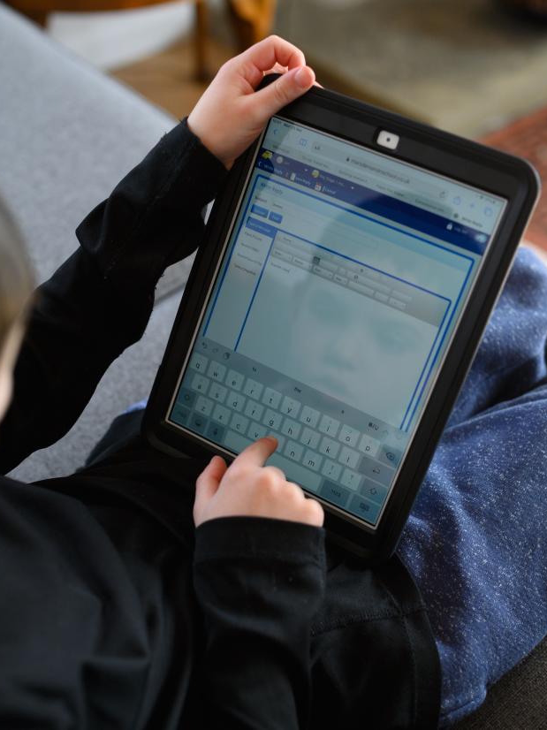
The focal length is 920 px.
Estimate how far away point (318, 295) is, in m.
0.628
